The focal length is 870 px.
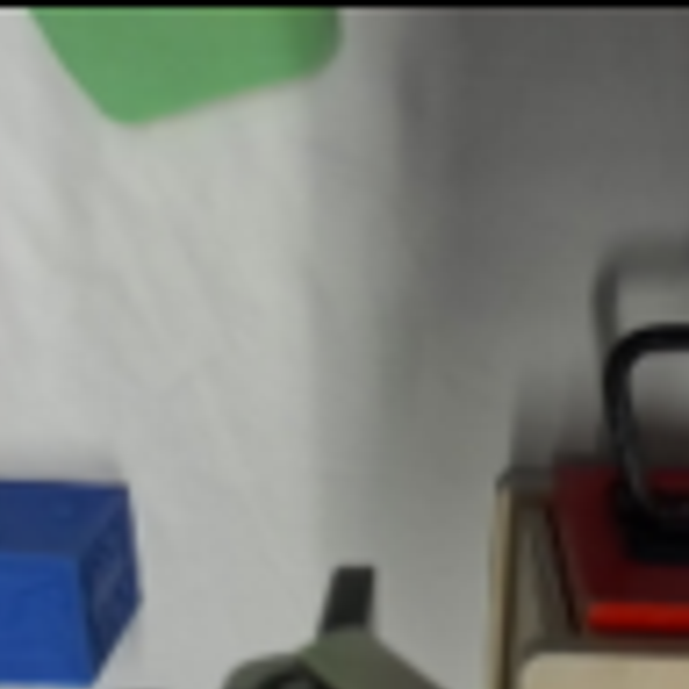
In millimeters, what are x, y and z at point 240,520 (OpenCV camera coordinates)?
(-41, 71, 346)

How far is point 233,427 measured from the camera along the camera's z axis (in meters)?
0.33

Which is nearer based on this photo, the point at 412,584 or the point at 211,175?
the point at 211,175

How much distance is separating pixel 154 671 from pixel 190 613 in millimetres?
36

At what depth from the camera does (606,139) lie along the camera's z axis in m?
0.29

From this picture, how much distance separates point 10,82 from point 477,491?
21.2 cm

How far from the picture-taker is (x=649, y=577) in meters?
0.25

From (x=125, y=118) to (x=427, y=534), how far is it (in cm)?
18.2

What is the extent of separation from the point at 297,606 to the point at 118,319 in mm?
136

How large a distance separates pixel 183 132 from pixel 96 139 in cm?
2.9

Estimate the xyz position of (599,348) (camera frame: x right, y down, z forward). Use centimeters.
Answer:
(9.2, 0.1, 30.9)

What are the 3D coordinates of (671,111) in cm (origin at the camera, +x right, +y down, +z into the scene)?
(10.5, -7.5, 28.3)

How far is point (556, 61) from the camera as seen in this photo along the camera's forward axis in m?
0.28

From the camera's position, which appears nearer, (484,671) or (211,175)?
(211,175)

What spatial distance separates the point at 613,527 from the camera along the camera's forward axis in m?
0.28

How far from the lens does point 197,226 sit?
12.33 inches

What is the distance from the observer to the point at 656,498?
11.43 inches

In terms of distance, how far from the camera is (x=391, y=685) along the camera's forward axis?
9.7 cm

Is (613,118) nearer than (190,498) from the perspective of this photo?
Yes

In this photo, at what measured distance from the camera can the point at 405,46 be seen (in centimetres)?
28.8

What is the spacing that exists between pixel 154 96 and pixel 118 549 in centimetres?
16.5
